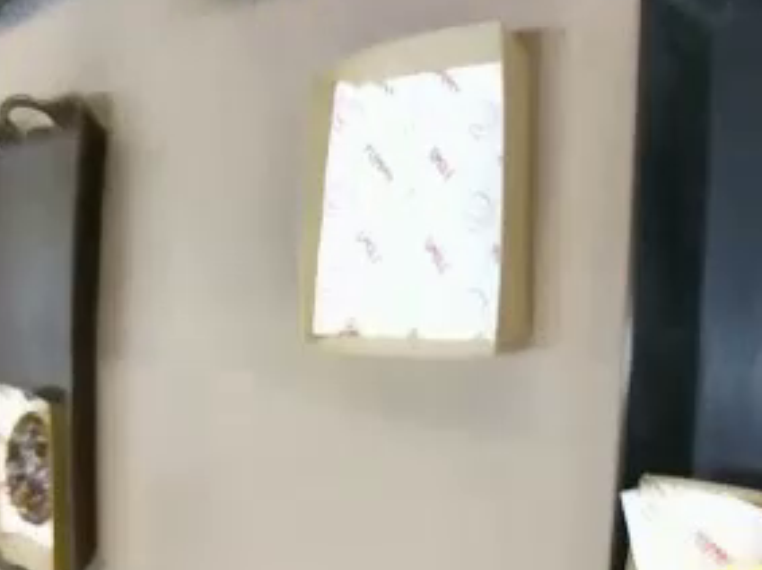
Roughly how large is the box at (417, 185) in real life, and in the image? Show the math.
Actual size ≈ 15.1 cm
Edge pixels: (417, 38), (417, 353)
Apparent size = 353 - 38 = 315 px
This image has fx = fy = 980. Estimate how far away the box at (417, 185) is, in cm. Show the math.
Distance = focal length · actual size / apparent size = 980 · 15.1 / 315 = 47.0 cm
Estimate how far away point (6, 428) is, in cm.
76.1
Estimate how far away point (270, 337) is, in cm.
55.5
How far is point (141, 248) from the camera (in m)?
0.654
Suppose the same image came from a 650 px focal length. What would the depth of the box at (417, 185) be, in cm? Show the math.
Distance = focal length · actual size / apparent size = 650 · 15.1 / 315 = 31.2 cm
